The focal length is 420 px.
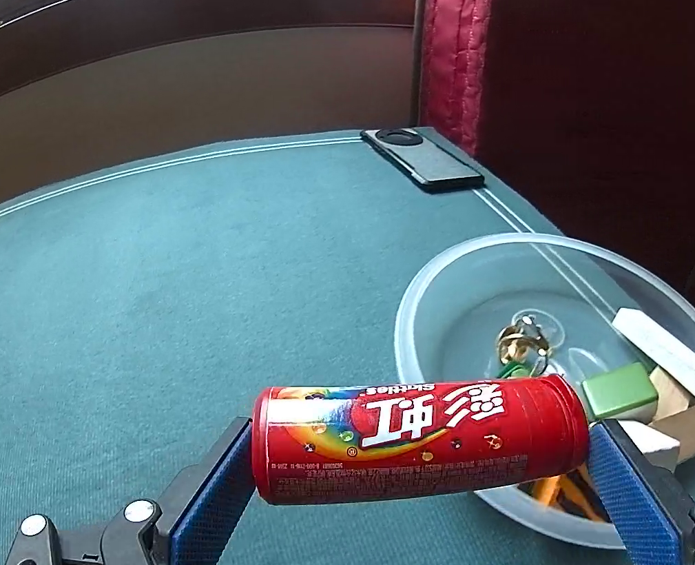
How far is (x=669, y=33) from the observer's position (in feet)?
1.371

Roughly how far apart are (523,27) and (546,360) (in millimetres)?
390

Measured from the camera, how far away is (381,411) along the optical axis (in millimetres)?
102

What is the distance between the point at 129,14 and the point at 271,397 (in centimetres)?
63.7

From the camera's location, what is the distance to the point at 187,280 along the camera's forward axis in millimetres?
290

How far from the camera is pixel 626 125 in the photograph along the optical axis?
0.503 meters

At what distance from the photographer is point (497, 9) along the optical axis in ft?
1.246

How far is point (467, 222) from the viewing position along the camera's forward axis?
1.186ft

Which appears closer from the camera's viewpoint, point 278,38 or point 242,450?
point 242,450

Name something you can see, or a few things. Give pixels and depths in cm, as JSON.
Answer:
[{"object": "green tablecloth", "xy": [112, 358], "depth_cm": 23.4}, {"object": "green tile", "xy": [618, 389], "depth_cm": 18.6}, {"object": "black phone", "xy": [423, 158], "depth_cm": 44.5}]

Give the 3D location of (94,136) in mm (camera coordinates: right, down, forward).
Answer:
(-408, -227, 554)

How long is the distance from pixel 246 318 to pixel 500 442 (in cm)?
19.6

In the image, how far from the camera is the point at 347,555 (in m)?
0.155

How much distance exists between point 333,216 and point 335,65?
15.15 inches

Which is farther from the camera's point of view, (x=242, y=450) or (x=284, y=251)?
(x=284, y=251)

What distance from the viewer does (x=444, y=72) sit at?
0.507 m

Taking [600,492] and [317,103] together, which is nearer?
[600,492]

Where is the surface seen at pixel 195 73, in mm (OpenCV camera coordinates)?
(-240, -311, 558)
